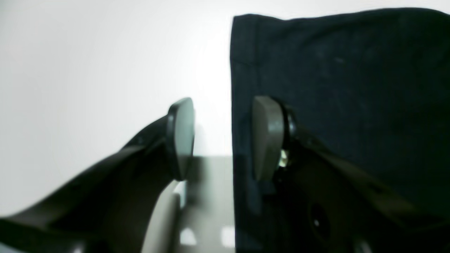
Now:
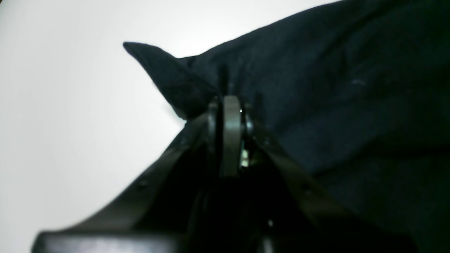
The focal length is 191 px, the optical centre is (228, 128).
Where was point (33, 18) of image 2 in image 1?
out of view
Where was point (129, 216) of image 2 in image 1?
on the gripper
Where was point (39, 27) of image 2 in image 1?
out of view
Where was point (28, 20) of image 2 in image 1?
out of view
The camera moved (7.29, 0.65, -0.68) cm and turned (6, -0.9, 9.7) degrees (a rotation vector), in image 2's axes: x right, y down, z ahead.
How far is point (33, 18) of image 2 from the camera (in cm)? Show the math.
In image 1: out of view, so can't triangulate
Depth by eye ~ 24.7 cm
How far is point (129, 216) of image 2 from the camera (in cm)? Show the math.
In image 1: it moves with the camera, so can't triangulate
Depth by eye ~ 5.0 cm
